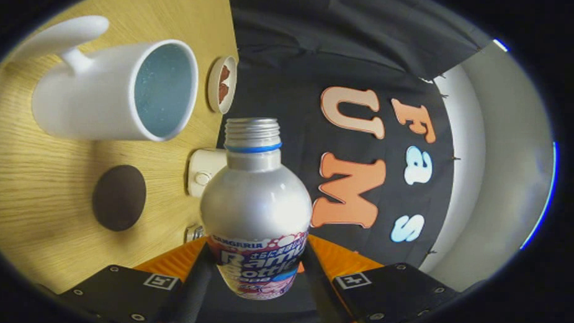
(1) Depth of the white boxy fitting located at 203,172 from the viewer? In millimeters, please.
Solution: 383
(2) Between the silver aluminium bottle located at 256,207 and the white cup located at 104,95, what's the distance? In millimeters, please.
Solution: 97
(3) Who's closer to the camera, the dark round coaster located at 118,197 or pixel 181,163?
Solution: dark round coaster located at 118,197
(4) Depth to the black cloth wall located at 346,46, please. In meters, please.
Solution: 0.780
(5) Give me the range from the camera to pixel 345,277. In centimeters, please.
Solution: 8.0
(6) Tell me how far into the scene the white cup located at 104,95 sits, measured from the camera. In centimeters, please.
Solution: 6.0
